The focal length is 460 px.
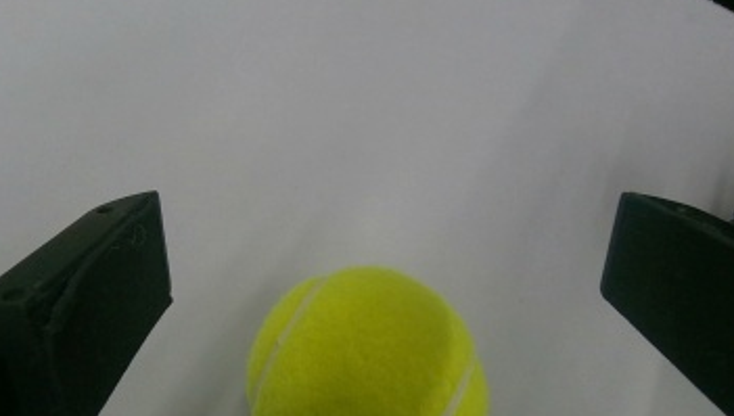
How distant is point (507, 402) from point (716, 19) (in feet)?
0.98

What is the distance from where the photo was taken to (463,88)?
0.24 metres

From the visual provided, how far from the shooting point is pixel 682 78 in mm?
280

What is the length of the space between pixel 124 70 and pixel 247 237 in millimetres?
95

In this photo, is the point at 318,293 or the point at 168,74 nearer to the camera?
the point at 318,293

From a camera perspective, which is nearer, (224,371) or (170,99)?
(224,371)

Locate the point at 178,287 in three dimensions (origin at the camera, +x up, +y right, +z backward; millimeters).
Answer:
(-29, -69, -161)

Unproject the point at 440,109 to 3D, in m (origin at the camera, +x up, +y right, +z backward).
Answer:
(0.048, 0.036, -0.226)

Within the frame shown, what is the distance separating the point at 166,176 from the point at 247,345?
0.07 m

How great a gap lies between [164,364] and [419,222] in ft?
0.37

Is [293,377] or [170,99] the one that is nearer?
[293,377]

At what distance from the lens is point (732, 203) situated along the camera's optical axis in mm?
248

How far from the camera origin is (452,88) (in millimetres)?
234

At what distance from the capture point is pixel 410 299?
0.12m

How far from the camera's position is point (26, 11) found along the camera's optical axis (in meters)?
0.19

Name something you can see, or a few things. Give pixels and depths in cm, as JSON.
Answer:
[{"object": "tennis ball", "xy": [369, 364], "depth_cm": 10.3}]

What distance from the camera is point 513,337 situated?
0.19 m

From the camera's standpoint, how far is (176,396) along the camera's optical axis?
5.78 inches
